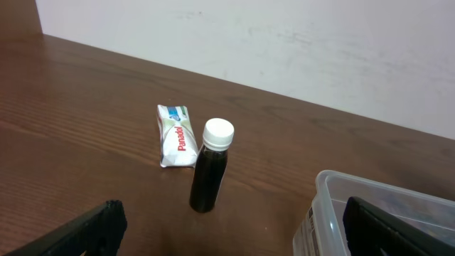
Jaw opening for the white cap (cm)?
2.8 cm
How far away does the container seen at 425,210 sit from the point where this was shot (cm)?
23.5 cm
